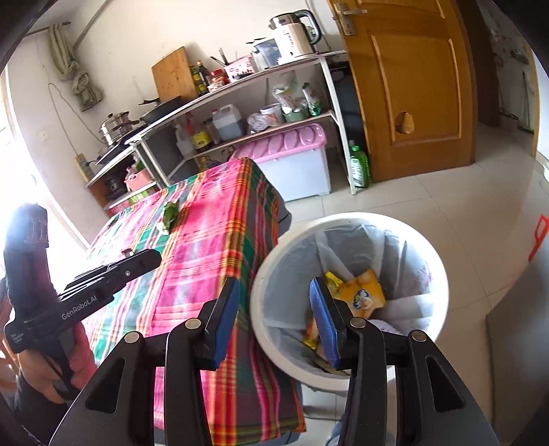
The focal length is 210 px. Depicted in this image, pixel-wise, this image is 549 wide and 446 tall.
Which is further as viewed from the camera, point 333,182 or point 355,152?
point 333,182

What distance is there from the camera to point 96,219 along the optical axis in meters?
1.201

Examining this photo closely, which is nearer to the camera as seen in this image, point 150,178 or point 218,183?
point 218,183

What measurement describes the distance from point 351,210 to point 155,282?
3.017ft

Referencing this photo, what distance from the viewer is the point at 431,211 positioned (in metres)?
0.790

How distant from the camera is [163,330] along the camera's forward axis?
20.6 centimetres

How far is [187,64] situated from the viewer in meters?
0.923

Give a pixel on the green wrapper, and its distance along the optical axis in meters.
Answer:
(170, 214), 0.376 meters

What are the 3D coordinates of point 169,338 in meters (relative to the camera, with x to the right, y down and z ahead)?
(-0.038, 0.039, 0.063)

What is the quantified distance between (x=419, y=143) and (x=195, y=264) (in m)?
1.186

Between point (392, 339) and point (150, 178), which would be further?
point (150, 178)

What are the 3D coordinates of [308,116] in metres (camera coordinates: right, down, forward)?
(0.197, -0.645, 1.053)

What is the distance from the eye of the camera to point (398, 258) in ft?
0.894

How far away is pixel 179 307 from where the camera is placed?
0.742 ft

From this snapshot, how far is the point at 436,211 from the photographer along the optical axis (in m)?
0.777

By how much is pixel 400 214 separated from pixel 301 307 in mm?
780

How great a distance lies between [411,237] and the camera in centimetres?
24.0

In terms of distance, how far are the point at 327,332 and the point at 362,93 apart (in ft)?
3.360
